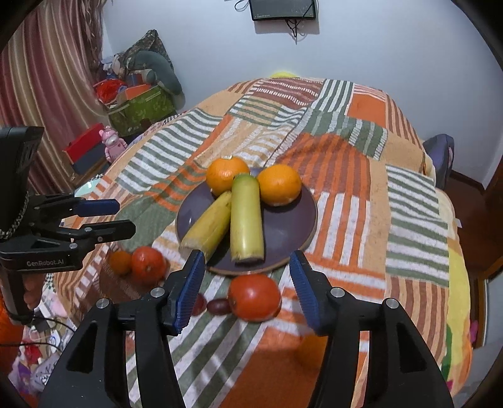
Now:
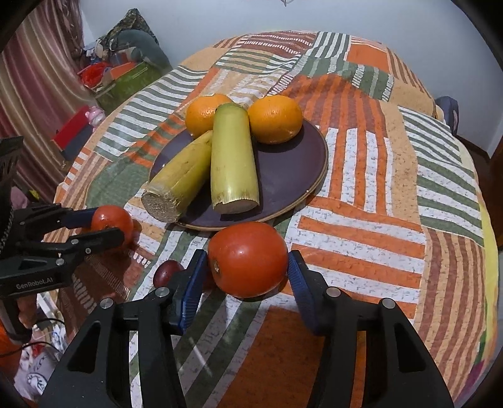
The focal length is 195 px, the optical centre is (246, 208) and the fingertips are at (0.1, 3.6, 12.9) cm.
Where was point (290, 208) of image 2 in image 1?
[284, 262]
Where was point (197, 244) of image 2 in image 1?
[216, 282]
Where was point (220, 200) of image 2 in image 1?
[238, 256]
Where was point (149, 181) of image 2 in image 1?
[178, 229]
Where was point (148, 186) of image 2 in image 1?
[185, 240]
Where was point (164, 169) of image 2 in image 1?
[195, 227]
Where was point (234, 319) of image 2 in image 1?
[237, 341]
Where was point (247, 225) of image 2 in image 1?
[255, 276]
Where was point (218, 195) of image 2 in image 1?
[236, 252]
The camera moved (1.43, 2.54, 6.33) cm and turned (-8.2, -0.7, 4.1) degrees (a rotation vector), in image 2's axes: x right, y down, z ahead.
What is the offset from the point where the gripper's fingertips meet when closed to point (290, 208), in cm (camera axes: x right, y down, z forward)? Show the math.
Same point in image 1: (284, 262)
Lens distortion: too large to triangulate
Depth ≈ 14.0 cm
Right of the camera = (x − centre x) × depth ÷ focal length = (290 − 246) × 14.0 ÷ 195 = 3.2 cm
Down from the camera = (y − centre y) × depth ÷ focal length = (208 − 208) × 14.0 ÷ 195 = 0.0 cm
From the fingertips = (right, down, depth) − fingertips = (3.2, 0.0, 14.0) − (0.1, 3.6, 12.9) = (3.1, -3.6, 1.1) cm
Between the fingers? no
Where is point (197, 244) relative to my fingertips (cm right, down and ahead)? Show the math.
Same point in image 1: (216, 282)
Lens distortion: small
Without the rotation = (216, 282) rotated by (8.2, 0.7, -4.1) degrees = (224, 253)
Parallax in x = 224 − 197 = 27 px
Pixels from centre = 224 − 246 = -22 px
Depth = (focal length × move right − pixels from centre × move ahead) ÷ parallax = (195 × 1.43 − (-22) × 6.33) ÷ 27 = (278.85 − (-139.26)) ÷ 27 = 418.11 ÷ 27 = 15.5 cm
Right of the camera ≈ -4.0 cm
Down from the camera ≈ 3.0 cm
From the fingertips = (right, down, depth) − fingertips = (-4.0, 3.0, 15.5) − (0.1, 3.6, 12.9) = (-4.1, -0.6, 2.6) cm
Between the fingers? no
